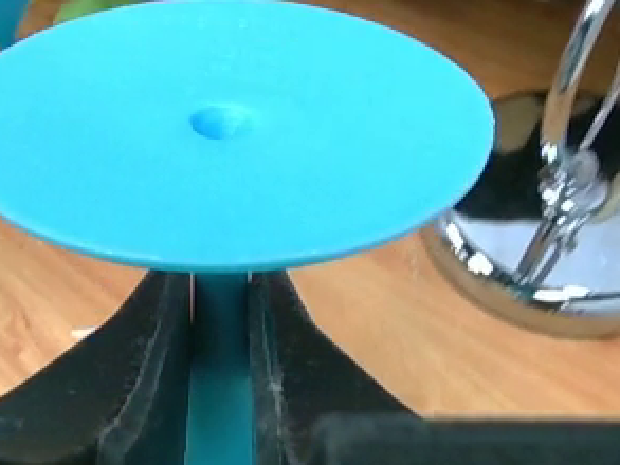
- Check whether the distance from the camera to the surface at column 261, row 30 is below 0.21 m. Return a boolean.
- True
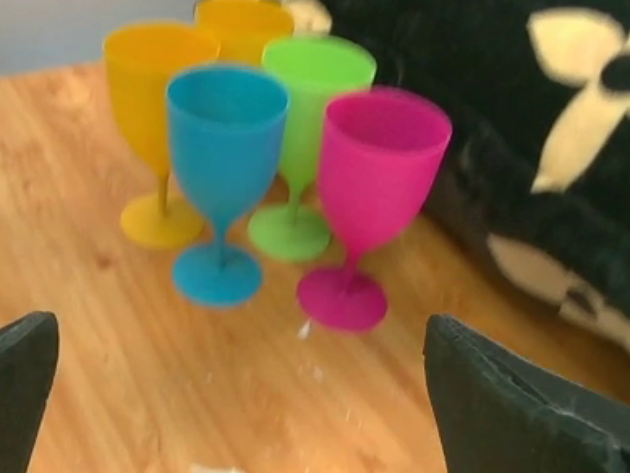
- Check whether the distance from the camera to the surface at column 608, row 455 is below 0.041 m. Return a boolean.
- False
